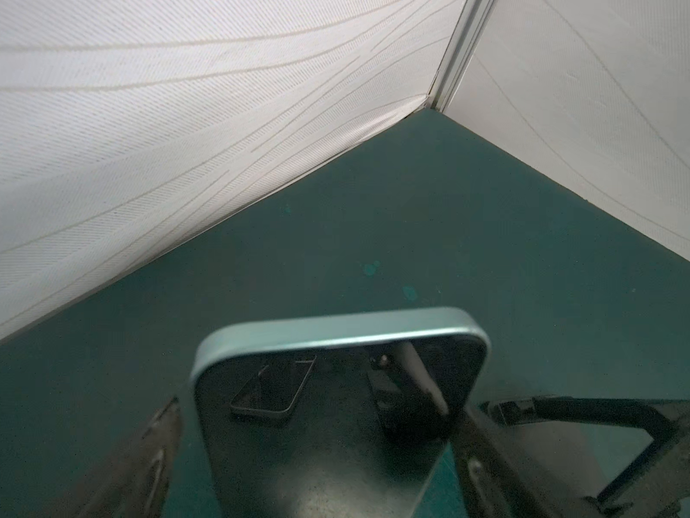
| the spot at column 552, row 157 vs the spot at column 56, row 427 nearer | spot at column 56, row 427 |
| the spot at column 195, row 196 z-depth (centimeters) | 26.6 |
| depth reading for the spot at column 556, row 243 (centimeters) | 36.5 |
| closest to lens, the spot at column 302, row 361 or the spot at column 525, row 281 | spot at column 302, row 361 |
